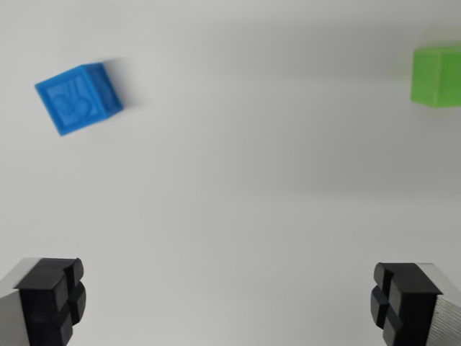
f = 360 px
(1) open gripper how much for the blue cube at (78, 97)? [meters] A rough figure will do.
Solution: The blue cube at (78, 97) is roughly 0.07 meters across.
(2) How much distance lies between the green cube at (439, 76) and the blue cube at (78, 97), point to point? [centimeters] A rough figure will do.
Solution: In the real scene, the green cube at (439, 76) and the blue cube at (78, 97) are separated by 35 centimeters, point to point.
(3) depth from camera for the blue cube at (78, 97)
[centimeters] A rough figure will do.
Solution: The blue cube at (78, 97) sits 36 centimeters from the camera.
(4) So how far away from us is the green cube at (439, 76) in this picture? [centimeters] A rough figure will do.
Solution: Measured from the camera, the green cube at (439, 76) is 34 centimeters away.
